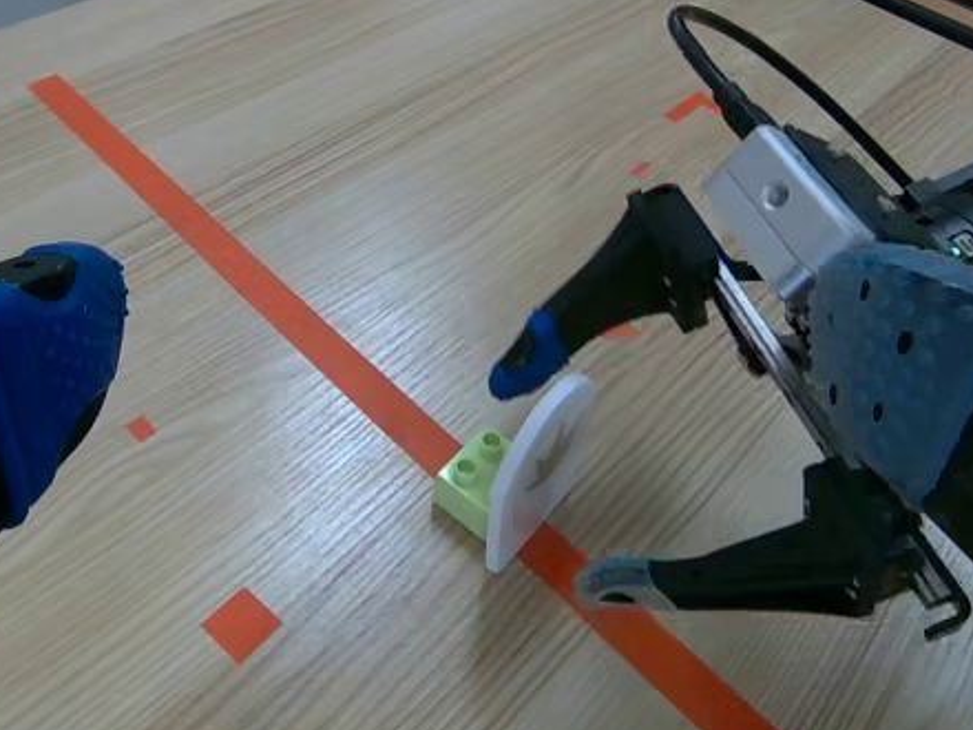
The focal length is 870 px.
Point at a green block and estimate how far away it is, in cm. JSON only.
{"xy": [465, 483], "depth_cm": 32.4}
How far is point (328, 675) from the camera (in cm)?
29.4
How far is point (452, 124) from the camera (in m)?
0.515
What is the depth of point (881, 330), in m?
0.099
